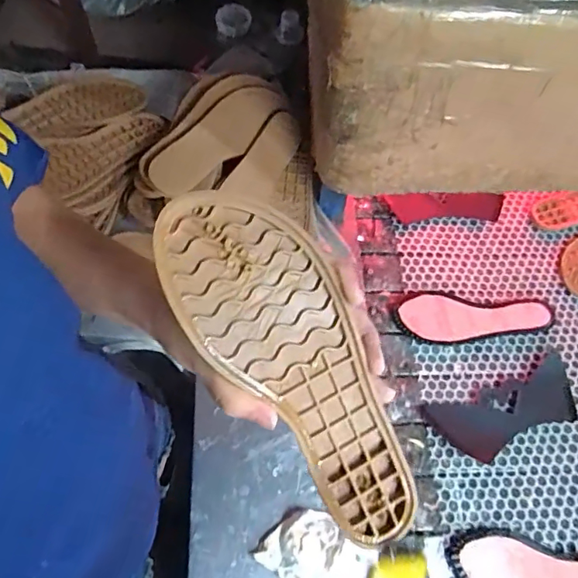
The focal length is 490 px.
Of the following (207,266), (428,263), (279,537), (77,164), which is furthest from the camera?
(428,263)

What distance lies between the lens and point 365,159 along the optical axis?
59.7cm

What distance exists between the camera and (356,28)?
0.46 m

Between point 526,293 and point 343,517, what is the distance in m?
0.56

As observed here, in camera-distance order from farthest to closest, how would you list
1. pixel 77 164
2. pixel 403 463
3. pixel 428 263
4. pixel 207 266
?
pixel 428 263 > pixel 77 164 > pixel 403 463 > pixel 207 266

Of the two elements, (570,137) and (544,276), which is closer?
(570,137)

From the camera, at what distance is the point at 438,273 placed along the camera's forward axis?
2.485ft

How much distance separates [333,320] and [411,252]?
511mm

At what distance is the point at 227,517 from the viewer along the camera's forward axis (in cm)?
57.0

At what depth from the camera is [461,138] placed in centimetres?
56.9

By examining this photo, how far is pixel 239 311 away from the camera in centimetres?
27.6

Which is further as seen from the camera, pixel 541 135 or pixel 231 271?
pixel 541 135

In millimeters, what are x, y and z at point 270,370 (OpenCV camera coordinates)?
(-11, 47, 282)

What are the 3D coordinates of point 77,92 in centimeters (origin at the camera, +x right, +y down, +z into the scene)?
(-29.6, -27.4, 68.8)

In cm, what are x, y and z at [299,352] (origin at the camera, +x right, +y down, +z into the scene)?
(0.6, 3.7, 28.7)

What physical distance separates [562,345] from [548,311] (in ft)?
0.17

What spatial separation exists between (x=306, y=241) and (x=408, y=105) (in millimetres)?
324

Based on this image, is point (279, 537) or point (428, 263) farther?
point (428, 263)

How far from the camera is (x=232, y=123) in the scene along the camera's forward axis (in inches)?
26.71

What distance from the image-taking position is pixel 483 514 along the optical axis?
24.19 inches

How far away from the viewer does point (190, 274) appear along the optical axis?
0.27m

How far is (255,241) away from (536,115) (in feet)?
1.39

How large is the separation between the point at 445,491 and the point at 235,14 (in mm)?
869
